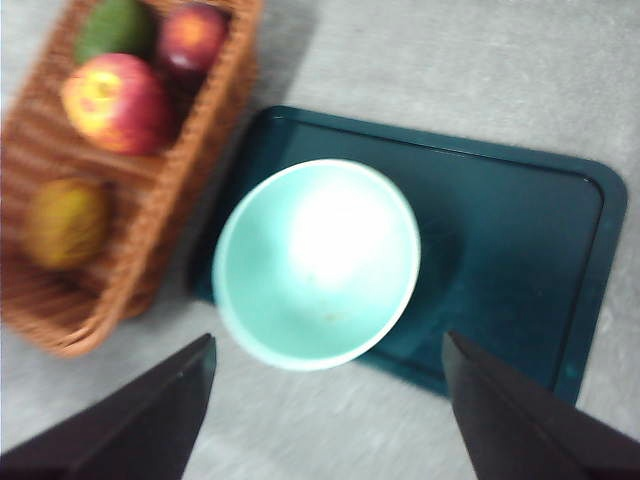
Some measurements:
Sweeping the gripper from the image's left edge toward its right edge, which object does it meet first, the dark purple fruit near <190, 38> or the dull brown oval fruit? -> the dull brown oval fruit
If the dark purple fruit near <190, 38> were pushed toward the right edge of the photo, would it get horizontally farther from the dull brown oval fruit? -> yes
Sorting the green fruit near <118, 25> and the red-yellow apple by pixel row counted from the top, largest first, which ends up first in the list: the green fruit near <118, 25> or the red-yellow apple? -> the red-yellow apple
Pulling the red-yellow apple toward the side edge of the photo it's farthest from: right or left? -> right
